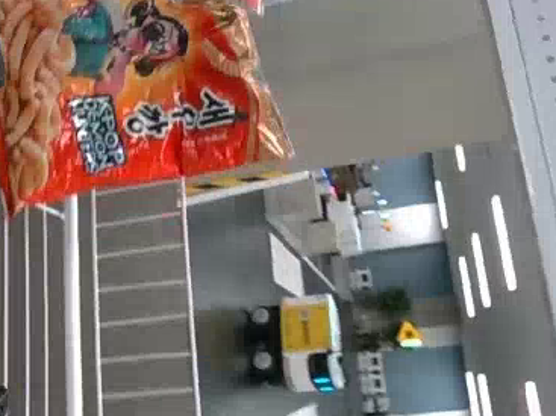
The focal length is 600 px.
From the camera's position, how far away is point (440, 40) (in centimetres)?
152.3

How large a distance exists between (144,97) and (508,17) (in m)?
0.267

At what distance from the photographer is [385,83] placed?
5.523 ft

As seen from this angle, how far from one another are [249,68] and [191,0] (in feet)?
0.334

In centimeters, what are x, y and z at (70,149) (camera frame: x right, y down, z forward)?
(-13.9, -4.0, 39.4)

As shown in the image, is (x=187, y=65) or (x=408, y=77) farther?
(x=408, y=77)

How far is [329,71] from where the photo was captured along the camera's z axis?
1.580m

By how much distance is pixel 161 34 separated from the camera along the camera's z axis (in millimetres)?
412

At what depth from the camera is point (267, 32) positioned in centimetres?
163.6

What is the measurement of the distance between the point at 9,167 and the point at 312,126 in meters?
1.555

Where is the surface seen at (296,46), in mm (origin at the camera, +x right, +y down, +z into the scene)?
(46, -429, 1607)

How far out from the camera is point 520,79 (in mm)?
432

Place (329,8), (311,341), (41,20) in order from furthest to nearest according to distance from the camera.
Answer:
(311,341), (329,8), (41,20)

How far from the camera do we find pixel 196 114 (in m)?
0.420

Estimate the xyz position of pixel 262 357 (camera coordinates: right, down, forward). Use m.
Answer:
(-0.122, 1.178, 4.631)

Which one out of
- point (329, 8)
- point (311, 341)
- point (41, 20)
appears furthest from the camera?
point (311, 341)

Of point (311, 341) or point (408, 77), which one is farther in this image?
point (311, 341)

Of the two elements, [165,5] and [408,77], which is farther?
[408,77]

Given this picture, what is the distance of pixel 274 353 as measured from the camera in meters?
4.630

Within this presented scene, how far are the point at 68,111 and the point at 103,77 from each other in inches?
1.30

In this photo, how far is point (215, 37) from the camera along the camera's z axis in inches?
16.72

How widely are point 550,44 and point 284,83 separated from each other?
1.209 meters

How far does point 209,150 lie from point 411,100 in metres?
1.477
